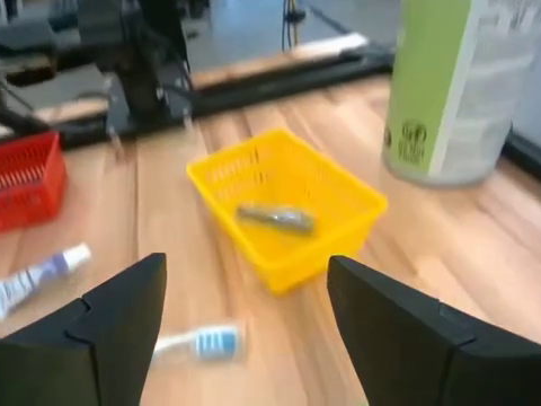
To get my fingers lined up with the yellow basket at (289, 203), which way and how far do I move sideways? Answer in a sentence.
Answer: To line the gripper up with the yellow basket at (289, 203), it needs to move 6.0 centimetres right.
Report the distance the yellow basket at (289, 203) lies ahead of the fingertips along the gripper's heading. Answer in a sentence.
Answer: Moving straight along its axis, the tool tip reaches the level of the yellow basket at (289, 203) after 26.1 centimetres.
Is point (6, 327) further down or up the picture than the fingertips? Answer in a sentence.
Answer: Point (6, 327) is further down in the picture.
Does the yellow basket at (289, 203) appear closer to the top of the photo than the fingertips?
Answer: Yes.
